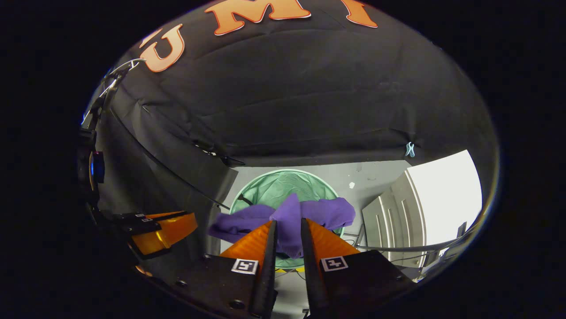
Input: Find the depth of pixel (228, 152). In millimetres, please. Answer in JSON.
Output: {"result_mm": 1051}
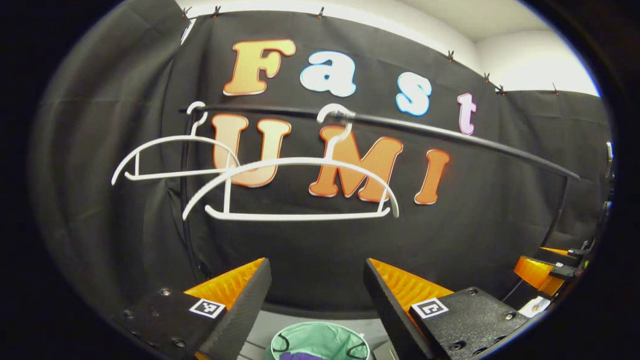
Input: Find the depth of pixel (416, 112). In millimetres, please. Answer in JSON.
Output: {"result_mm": 705}
